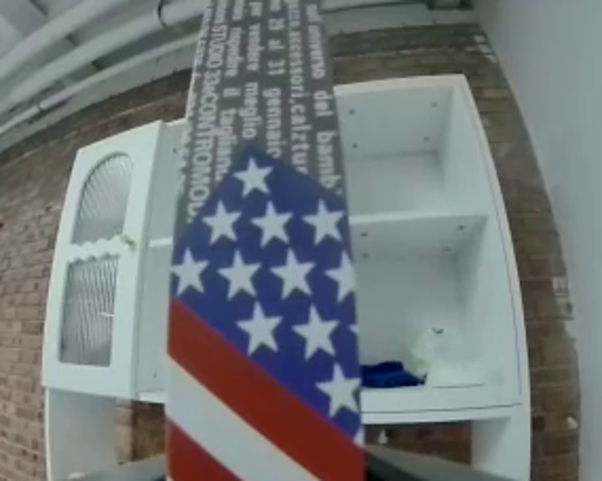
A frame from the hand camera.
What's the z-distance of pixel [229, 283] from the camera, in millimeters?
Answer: Approx. 70 mm.
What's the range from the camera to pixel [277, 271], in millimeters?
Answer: Approx. 71 mm.
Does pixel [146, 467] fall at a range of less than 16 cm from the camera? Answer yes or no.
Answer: Yes.
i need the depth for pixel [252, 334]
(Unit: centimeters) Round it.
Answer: Approx. 7 cm.
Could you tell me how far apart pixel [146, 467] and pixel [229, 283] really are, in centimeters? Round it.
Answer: Approx. 6 cm.
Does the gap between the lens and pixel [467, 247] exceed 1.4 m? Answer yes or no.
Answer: No.
